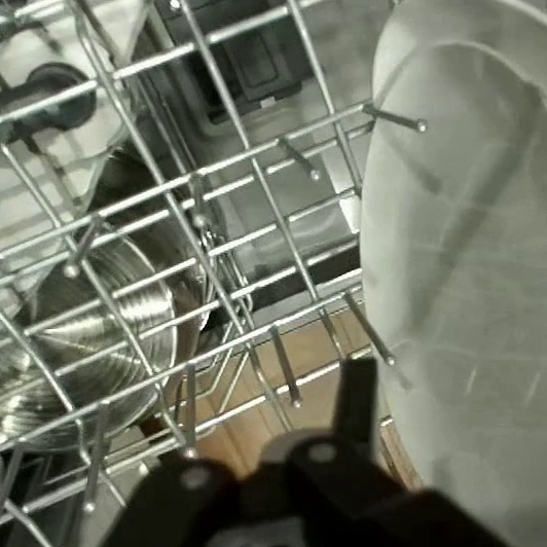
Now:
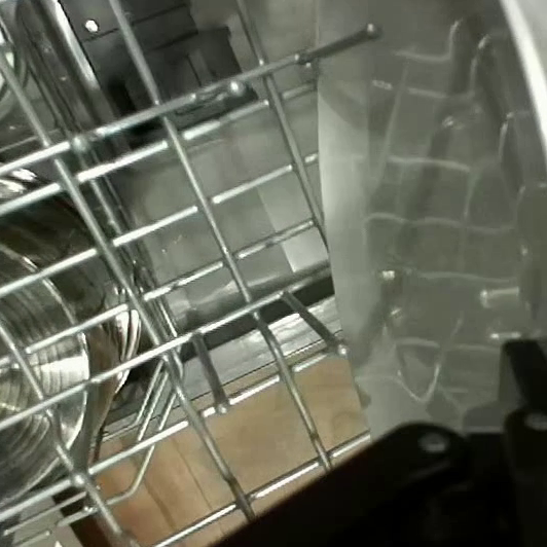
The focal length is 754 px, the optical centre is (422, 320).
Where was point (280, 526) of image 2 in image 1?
on the gripper
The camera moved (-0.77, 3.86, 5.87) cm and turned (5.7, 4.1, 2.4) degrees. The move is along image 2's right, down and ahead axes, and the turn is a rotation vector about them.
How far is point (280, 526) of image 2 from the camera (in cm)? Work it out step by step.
Same point in image 1: it moves with the camera, so can't triangulate
Depth ≈ 10.0 cm
